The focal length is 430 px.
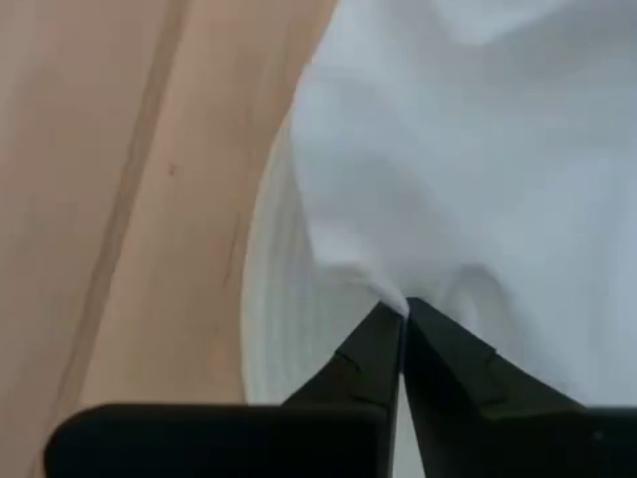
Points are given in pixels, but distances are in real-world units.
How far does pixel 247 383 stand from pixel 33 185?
0.095 meters

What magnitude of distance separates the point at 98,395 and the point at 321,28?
14.9 cm

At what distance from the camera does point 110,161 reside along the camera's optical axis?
0.150 m

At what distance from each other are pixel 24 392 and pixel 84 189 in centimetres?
6.6

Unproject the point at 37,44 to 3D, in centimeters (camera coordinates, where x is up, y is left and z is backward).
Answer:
(6.5, 9.3, -15.1)

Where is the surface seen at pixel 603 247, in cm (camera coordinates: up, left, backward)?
(-0.3, -10.3, -14.6)

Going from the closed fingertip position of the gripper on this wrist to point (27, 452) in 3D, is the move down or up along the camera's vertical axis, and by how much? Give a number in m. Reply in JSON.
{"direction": "down", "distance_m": 0.047}

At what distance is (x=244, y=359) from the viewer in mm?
148

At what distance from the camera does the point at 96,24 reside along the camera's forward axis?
0.504 feet

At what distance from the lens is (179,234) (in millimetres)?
151

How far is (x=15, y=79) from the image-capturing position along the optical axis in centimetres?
15.0

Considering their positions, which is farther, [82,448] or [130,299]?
[130,299]

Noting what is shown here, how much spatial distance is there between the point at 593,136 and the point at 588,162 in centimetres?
1.0

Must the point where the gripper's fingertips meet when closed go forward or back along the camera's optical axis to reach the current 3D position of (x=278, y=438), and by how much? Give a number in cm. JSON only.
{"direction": "back", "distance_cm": 7.3}

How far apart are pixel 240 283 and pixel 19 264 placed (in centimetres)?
6.9

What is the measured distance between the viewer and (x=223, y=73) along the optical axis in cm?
15.7

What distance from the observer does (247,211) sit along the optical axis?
0.503 feet

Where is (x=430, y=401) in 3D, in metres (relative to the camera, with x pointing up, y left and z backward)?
(-0.030, -0.020, -0.076)

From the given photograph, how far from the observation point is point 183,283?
0.492 feet

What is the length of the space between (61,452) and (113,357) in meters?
0.120

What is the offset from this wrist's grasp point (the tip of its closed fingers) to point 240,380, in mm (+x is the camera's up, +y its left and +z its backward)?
(-30, 47, -44)

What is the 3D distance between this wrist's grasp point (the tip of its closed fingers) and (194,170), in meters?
0.089

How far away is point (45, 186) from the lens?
14.8 cm

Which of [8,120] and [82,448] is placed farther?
[8,120]

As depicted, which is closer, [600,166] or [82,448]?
[82,448]
